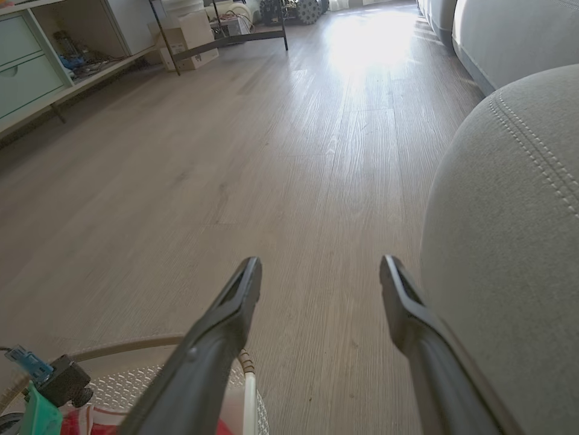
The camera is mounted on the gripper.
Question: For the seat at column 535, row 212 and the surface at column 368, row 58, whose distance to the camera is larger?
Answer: surface at column 368, row 58

